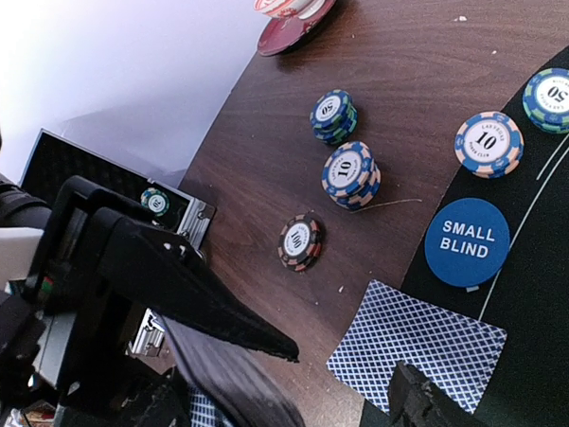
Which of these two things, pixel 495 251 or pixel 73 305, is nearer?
pixel 73 305

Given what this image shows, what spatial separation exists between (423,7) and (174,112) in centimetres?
41.7

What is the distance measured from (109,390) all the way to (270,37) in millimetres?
467

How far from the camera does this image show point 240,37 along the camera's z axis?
527 millimetres

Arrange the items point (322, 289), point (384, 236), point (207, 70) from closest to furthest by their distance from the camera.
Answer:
point (384, 236) < point (322, 289) < point (207, 70)

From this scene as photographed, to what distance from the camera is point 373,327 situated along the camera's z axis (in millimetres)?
174

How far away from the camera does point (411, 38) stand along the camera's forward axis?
0.240 m

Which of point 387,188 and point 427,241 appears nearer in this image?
point 427,241

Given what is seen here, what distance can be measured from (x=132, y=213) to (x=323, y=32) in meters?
0.338

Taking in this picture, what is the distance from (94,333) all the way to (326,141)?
0.726ft

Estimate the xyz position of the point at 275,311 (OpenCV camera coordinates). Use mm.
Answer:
(-7, 75, 242)

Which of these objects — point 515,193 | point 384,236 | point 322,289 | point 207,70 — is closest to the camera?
point 515,193

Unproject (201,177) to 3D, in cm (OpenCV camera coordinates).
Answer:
(-11.7, -5.0, 43.9)

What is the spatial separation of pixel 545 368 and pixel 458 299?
59 mm

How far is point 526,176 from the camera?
0.450 ft

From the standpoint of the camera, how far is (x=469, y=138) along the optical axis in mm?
160

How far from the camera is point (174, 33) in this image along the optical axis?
46.2 centimetres

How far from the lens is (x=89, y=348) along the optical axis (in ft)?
0.337

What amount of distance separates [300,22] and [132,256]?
42.4 centimetres

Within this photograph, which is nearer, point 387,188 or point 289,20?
point 387,188

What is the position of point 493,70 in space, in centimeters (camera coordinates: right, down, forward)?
(14.2, -9.7, 17.1)

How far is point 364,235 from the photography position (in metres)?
0.208

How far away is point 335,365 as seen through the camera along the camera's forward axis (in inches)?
6.99
